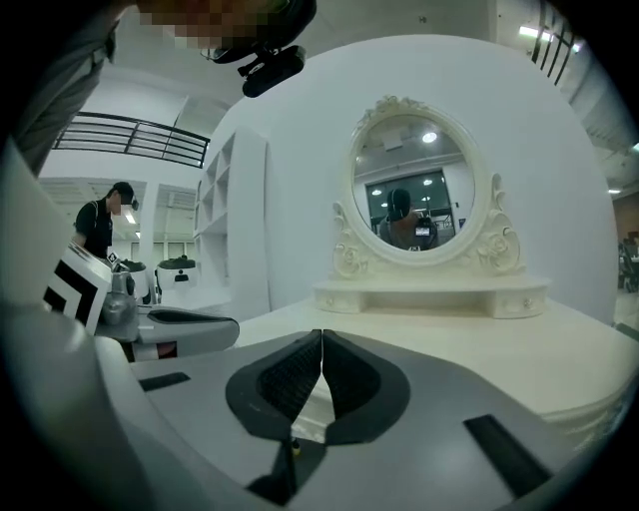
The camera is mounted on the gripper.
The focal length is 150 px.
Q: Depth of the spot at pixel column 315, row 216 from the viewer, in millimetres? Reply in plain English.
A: The range from the camera to the spot at pixel column 315, row 216 is 695 millimetres.
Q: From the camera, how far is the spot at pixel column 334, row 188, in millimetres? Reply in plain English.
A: The camera is separated from the spot at pixel column 334, row 188 by 625 millimetres.
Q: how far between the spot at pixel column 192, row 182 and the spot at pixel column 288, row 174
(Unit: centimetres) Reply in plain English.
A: The spot at pixel column 192, row 182 and the spot at pixel column 288, row 174 sit about 253.0 centimetres from each other.
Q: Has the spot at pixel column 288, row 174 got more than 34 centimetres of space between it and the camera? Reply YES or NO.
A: YES
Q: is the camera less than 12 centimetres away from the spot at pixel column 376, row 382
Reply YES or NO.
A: YES
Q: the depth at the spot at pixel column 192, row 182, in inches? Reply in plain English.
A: The spot at pixel column 192, row 182 lies at roughly 77.7 inches from the camera.
